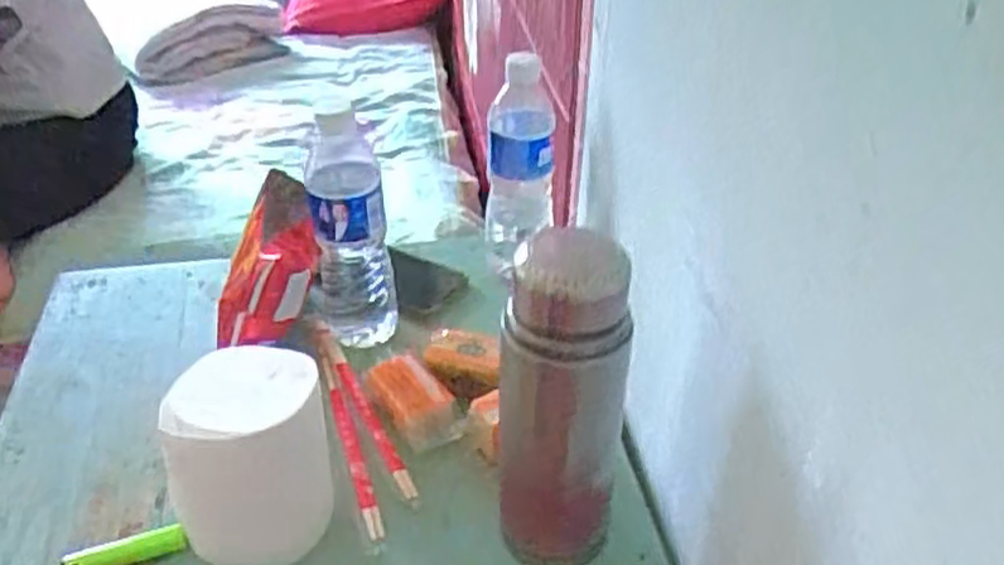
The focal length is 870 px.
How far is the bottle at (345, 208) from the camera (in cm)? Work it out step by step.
Edges: (328, 98), (361, 349)
True size ≈ 22.0 cm
Size in pixels = √((361 − 328)² + (349 − 98)²) = 253 px
Distance from the camera = focal length × true size / size in pixels = 870 × 22.0 / 253 = 75.7 cm
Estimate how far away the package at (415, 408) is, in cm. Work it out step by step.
Edges: (384, 359), (447, 443)
True size ≈ 8.6 cm
Size in pixels = √((447 − 384)² + (443 − 359)²) = 105 px
Distance from the camera = focal length × true size / size in pixels = 870 × 8.6 / 105 = 71.3 cm
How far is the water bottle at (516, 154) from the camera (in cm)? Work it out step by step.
Edges: (513, 52), (511, 254)
True size ≈ 18.9 cm
Size in pixels = √((513 − 511)² + (254 − 52)²) = 202 px
Distance from the camera = focal length × true size / size in pixels = 870 × 18.9 / 202 = 81.4 cm
